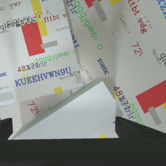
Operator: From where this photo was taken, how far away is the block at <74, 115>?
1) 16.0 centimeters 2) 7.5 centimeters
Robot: 1
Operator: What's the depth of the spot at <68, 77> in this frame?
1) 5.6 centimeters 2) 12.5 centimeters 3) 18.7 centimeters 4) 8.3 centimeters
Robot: 3
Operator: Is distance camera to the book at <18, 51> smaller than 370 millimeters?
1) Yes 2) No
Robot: 1
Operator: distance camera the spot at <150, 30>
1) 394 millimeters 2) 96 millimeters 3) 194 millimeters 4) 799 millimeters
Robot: 3
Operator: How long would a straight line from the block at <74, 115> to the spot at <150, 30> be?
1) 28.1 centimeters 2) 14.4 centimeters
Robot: 2
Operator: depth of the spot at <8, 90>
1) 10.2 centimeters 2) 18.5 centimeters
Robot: 2
